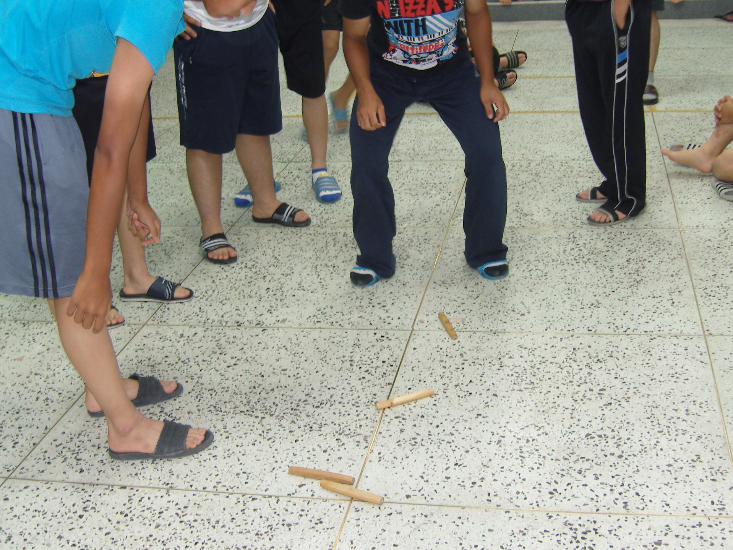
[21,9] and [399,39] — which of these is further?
[399,39]

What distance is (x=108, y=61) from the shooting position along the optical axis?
1.75 metres

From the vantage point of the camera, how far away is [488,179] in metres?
2.85

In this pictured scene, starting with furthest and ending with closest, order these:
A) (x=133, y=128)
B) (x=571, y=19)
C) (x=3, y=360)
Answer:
(x=571, y=19) → (x=3, y=360) → (x=133, y=128)

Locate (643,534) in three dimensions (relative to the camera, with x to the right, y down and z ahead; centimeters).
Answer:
(62, 58, 180)

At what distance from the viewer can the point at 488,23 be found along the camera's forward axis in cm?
279

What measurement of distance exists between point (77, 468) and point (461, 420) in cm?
104

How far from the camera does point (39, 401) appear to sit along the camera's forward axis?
97.3 inches

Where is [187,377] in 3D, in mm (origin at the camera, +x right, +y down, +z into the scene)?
(-557, 318, 2543)

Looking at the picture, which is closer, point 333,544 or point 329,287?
point 333,544

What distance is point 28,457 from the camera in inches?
87.6

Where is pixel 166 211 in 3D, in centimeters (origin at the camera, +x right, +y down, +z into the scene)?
(-94, -30, 382)

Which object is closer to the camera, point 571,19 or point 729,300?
point 729,300

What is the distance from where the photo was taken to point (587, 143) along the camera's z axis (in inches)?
156

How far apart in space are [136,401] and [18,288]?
0.61 meters

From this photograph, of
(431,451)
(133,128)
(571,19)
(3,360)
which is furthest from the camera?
(571,19)

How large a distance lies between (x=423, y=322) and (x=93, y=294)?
1288mm

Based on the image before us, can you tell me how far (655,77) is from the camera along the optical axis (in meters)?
5.35

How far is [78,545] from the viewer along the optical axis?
190cm

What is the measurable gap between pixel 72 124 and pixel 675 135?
333 cm

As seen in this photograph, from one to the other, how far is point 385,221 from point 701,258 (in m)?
1.20

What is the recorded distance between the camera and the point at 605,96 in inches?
125

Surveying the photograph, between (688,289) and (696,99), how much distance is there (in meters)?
2.42
